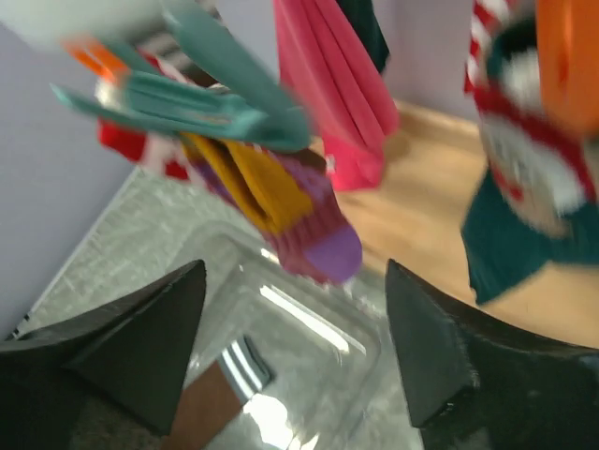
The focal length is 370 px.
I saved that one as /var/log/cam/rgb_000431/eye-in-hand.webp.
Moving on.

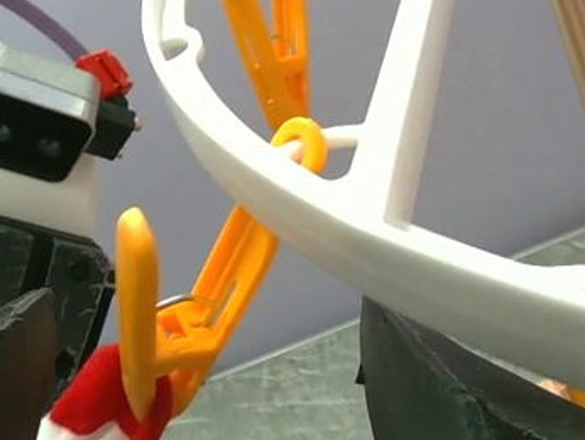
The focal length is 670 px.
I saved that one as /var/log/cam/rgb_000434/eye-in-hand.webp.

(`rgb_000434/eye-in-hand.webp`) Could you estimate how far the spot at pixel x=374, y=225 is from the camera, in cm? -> 10.2 cm
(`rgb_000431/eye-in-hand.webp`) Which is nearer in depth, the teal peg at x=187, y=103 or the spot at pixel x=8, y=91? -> the teal peg at x=187, y=103
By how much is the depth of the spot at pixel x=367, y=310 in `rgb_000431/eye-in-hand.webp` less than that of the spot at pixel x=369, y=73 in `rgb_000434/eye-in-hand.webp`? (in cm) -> 24.2 cm
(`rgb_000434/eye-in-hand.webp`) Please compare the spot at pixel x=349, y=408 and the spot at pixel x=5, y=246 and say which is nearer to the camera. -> the spot at pixel x=5, y=246
